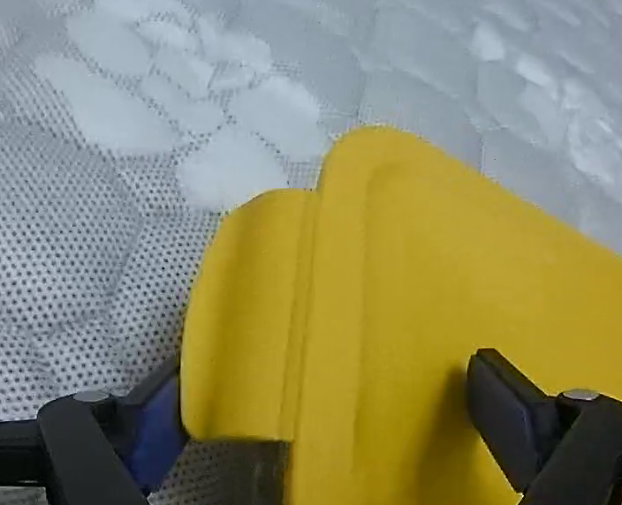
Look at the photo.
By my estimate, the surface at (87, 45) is 24 centimeters from the camera.
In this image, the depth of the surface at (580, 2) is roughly 57 centimeters.
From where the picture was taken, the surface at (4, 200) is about 19 centimeters away.
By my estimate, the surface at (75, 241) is 20 centimeters from the camera.
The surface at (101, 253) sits 20 centimeters from the camera.
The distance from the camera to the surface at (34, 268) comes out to 19 centimeters.
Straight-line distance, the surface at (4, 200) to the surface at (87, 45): 8 centimeters.
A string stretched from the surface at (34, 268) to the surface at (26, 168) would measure 4 centimeters.
